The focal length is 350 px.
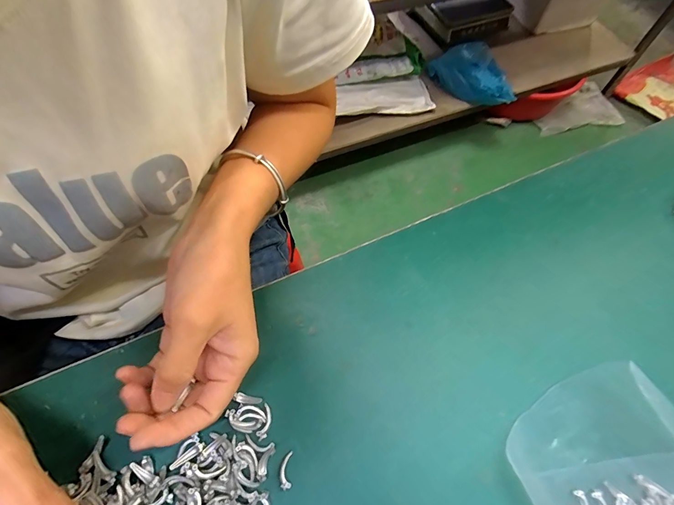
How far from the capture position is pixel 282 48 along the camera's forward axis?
0.235m

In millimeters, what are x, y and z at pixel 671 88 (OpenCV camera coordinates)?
(1241, -609, 1301)

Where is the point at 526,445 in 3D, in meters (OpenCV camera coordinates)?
(0.125, 0.127, 0.231)

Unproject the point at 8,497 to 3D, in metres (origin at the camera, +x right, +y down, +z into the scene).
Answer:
(-0.144, 0.108, 0.153)

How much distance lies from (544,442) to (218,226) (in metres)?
0.255

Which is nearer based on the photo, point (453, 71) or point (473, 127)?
point (453, 71)

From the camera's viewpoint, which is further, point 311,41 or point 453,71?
point 453,71

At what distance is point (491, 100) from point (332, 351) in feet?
3.519

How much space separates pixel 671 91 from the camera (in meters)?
1.282

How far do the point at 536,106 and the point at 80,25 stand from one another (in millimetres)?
1372

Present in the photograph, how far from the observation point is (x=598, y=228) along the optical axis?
324 millimetres

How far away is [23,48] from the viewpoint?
0.153 meters

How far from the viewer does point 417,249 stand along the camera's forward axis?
0.298m

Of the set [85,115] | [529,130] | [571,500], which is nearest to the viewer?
[85,115]

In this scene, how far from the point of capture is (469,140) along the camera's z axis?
133.6 cm

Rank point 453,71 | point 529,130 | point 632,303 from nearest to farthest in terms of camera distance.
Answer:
point 632,303 → point 453,71 → point 529,130

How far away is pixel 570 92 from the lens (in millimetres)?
1186

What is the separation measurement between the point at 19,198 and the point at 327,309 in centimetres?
19.7

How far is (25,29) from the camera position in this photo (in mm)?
149

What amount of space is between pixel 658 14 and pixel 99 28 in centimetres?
239.8

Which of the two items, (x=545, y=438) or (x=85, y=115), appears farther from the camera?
(x=545, y=438)

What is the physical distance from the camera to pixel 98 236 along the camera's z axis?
21.8 centimetres

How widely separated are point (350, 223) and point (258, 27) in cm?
94.0
